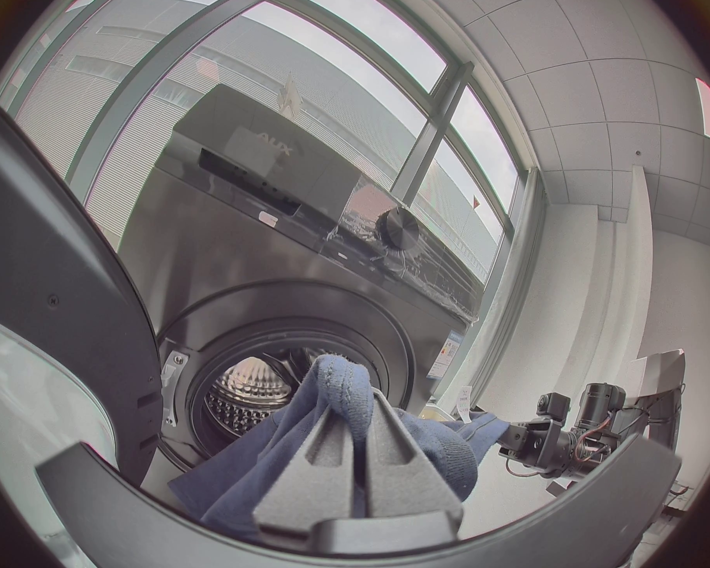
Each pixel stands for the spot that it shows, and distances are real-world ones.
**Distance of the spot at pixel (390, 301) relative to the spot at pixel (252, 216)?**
213 mm

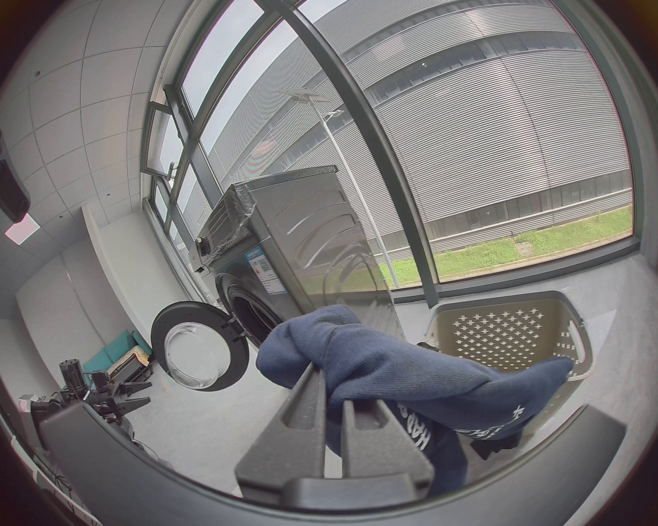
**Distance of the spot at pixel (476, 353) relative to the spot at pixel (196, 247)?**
961 mm

